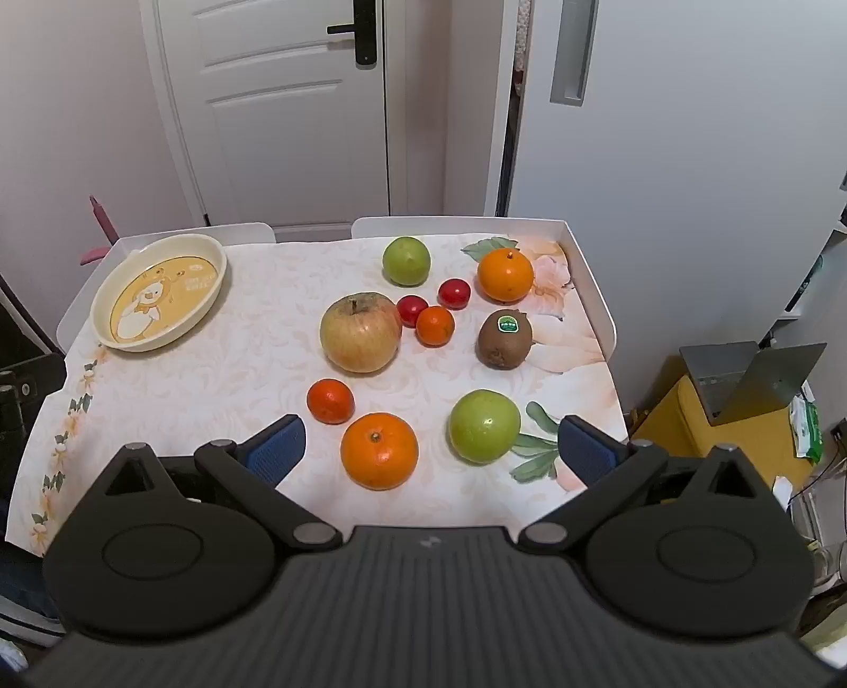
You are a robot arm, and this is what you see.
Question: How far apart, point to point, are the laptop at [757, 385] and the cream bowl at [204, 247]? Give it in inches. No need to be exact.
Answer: 39 inches

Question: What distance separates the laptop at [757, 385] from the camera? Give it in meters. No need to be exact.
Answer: 0.57 meters

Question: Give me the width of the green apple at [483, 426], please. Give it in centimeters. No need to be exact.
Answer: 5 centimeters

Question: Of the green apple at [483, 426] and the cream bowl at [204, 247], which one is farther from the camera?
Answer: The cream bowl

